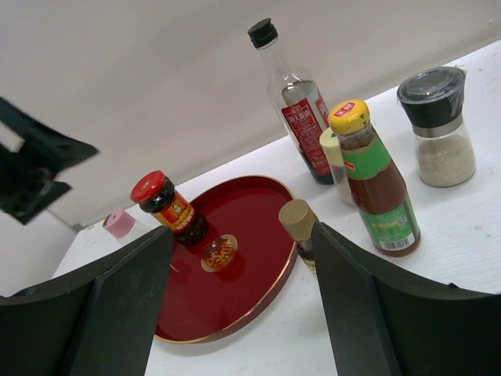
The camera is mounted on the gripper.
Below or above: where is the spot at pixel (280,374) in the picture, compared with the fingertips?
below
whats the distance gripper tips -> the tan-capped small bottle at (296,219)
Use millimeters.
112mm
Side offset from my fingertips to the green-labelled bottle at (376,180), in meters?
right by 0.118m
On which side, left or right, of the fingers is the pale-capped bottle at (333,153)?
right
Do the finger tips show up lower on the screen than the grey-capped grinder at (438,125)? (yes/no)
yes
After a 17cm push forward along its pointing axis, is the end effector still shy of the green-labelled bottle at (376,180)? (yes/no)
no
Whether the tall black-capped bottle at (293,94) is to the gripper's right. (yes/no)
yes
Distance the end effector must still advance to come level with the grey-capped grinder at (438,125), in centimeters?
17.8cm
